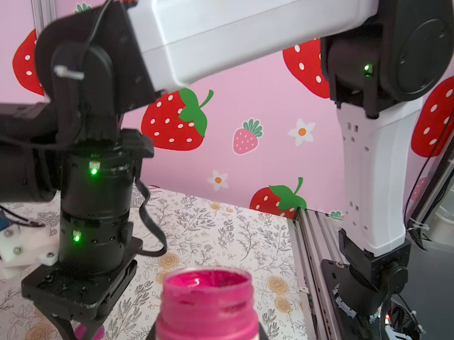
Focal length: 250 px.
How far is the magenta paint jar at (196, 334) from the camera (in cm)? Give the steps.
True span ≈ 2.8 cm
Edge pixels: (156, 334), (258, 334)
Span in the image = 258 - 156 = 102 px
Depth = focal length * true span / span in the image = 250 * 2.8 / 102 = 6.9 cm
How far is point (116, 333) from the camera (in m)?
0.318
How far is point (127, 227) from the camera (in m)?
0.218
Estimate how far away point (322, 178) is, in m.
0.638
